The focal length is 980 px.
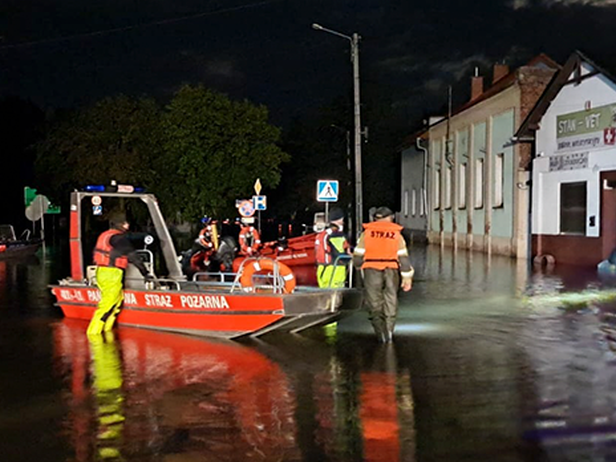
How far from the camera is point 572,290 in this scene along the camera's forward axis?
2177 centimetres

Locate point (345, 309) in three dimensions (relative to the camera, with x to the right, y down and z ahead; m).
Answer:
(0.48, 1.01, 12.56)

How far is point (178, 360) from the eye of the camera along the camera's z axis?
37.7 ft

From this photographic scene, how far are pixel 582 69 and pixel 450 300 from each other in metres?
13.1

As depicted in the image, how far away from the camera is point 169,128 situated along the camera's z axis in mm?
49521

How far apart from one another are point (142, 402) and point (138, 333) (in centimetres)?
502

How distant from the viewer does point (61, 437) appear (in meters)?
7.55

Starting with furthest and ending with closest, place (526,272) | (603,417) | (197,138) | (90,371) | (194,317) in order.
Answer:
(197,138) > (526,272) > (194,317) > (90,371) > (603,417)

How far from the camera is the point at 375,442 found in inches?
295

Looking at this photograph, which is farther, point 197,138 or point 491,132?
point 197,138

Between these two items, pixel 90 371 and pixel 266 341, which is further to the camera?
pixel 266 341

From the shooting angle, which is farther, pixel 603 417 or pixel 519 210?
pixel 519 210

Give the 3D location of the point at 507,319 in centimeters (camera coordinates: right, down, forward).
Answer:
(320, 143, 1596)

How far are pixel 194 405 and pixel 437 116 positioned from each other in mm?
45618

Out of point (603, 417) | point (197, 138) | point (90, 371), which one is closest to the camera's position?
point (603, 417)

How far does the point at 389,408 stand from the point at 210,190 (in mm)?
41938

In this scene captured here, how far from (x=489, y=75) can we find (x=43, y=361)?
43496mm

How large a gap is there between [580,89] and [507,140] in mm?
6904

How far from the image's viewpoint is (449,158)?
4613 cm

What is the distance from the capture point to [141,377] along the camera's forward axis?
10.3 meters

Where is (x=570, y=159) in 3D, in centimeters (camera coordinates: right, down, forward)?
(801, -216, 3083)

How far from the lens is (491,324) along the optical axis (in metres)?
15.2

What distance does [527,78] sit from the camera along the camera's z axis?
35.0 meters
